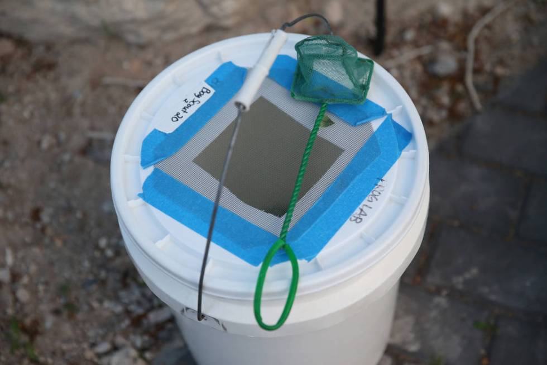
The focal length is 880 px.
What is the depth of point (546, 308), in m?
1.140
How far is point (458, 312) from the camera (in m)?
1.151
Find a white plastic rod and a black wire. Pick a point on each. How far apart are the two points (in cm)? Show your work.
White plastic rod: pixel (260, 69), depth ≈ 78.6 cm
Black wire: pixel (216, 209), depth ≈ 76.9 cm
Difference in the image plane ≈ 13.0 cm
Depth difference = 78.6 - 76.9 = 1.7 cm
Straight-line distance = √(difference in the image plane² + depth difference²) = √(13.0² + 1.7²) = 13.1 cm
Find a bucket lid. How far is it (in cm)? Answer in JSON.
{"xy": [222, 264], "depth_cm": 81.9}
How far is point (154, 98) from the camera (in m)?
0.933
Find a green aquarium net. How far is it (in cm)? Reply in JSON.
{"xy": [323, 88], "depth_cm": 90.0}
